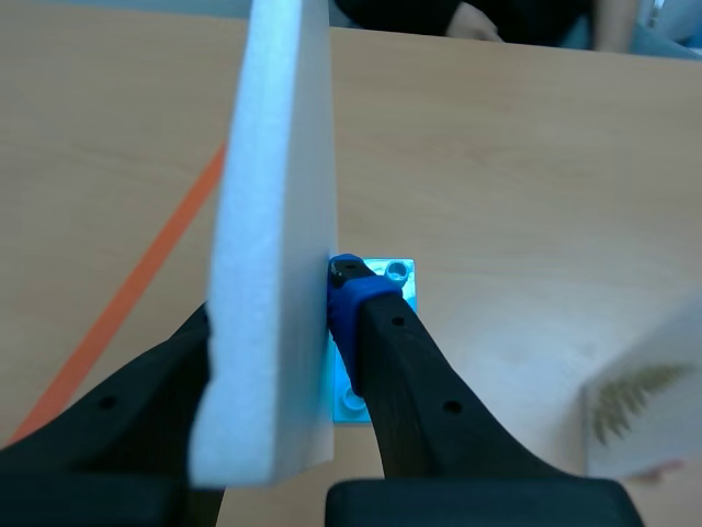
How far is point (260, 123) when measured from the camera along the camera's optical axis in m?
0.071

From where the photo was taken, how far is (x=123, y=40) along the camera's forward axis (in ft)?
1.809

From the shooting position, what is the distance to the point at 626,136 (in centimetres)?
36.7

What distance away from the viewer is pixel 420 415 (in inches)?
2.50

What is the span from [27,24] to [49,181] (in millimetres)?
361

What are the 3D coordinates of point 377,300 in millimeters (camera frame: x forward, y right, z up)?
(100, 5, -9)

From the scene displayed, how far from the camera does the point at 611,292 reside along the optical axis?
0.946 ft

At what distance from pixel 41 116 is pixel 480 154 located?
0.475 meters

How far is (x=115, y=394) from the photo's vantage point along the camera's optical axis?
0.219 ft

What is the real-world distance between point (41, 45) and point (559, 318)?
27.54 inches

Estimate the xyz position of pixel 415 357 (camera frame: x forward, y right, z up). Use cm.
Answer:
(7.7, 1.0, -1.7)

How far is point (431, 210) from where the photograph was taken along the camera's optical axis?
344mm

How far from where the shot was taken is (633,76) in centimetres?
41.0

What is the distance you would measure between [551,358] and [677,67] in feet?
1.129

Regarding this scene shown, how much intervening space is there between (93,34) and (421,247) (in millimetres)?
553

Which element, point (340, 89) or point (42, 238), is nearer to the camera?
point (42, 238)

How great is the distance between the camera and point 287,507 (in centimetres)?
23.7

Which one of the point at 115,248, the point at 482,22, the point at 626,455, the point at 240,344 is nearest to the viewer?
the point at 240,344

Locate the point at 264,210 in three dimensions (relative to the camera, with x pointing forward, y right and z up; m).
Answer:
(0.065, -0.014, 0.008)

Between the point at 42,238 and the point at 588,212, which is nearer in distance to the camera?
the point at 588,212

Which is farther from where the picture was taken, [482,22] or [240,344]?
[482,22]

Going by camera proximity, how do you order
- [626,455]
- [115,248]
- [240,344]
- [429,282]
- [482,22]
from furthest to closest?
[482,22]
[115,248]
[429,282]
[626,455]
[240,344]

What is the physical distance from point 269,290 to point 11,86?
0.642 m
